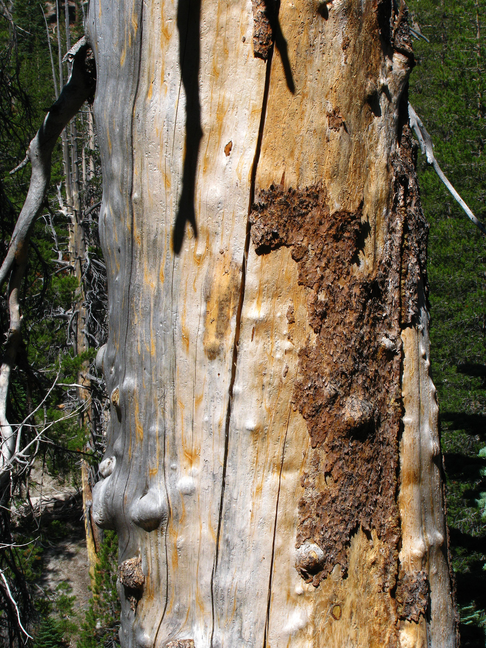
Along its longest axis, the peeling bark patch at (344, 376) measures 55.5cm.
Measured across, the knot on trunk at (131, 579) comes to 3.8cm.
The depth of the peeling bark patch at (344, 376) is 91.4cm.
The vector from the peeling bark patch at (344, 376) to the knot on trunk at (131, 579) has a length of 43.1cm.
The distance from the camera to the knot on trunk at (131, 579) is 97.7cm.
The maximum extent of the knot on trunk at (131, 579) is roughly 7.8cm.
